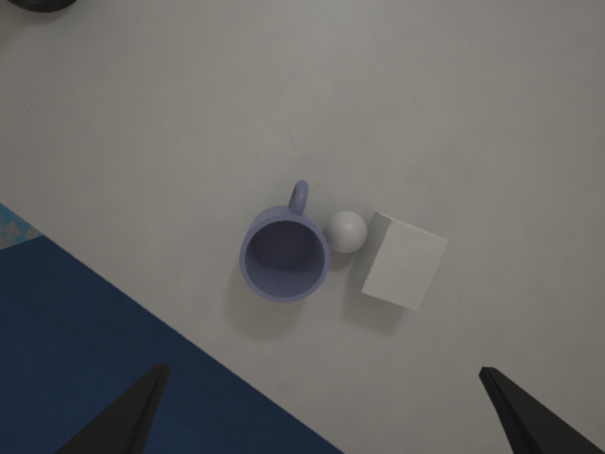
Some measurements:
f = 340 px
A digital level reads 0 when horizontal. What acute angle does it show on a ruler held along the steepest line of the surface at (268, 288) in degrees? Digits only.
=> 89
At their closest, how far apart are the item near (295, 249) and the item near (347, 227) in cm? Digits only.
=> 0.6
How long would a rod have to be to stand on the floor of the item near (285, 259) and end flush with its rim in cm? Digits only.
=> 6.4
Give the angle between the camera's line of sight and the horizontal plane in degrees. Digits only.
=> 78
